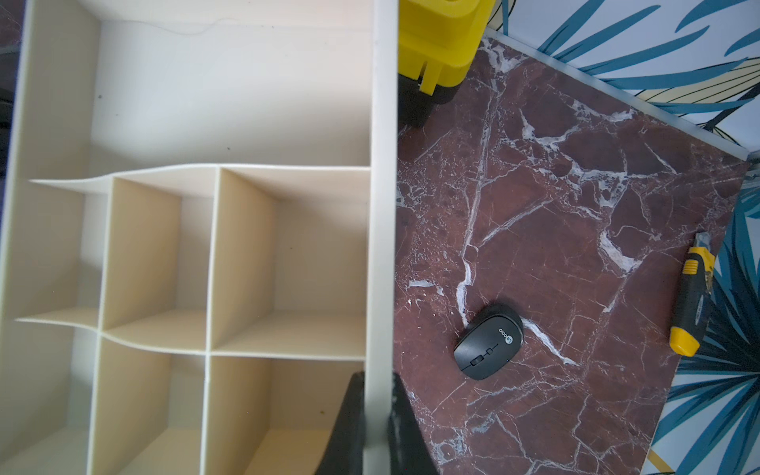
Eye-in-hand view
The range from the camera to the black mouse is 0.336 m.
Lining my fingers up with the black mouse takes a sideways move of 0.144 m to the right.
